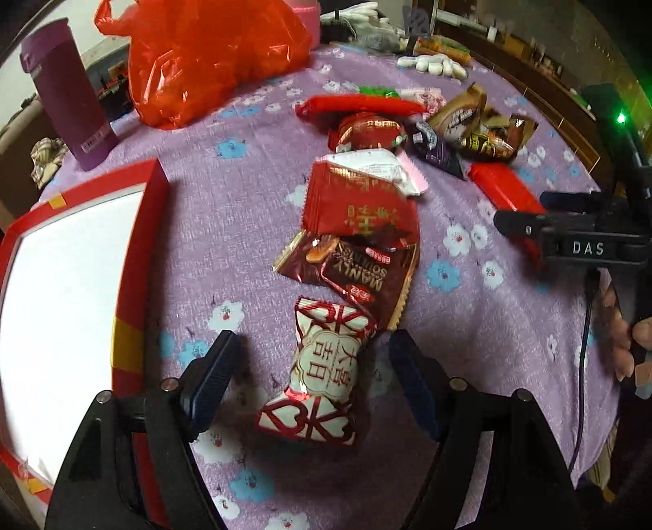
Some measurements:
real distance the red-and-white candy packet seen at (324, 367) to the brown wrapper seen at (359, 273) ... 1.9 inches
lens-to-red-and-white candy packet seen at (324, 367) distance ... 3.7 inches
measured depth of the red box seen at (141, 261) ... 4.9 inches
